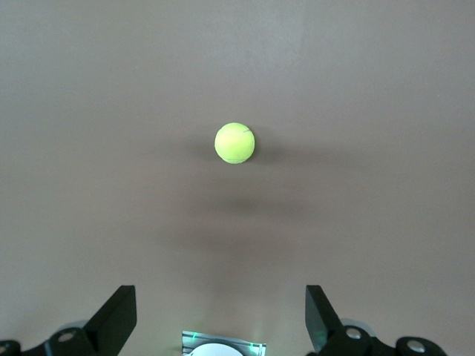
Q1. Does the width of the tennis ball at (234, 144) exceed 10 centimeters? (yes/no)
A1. no

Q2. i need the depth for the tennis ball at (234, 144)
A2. about 45.6 centimeters

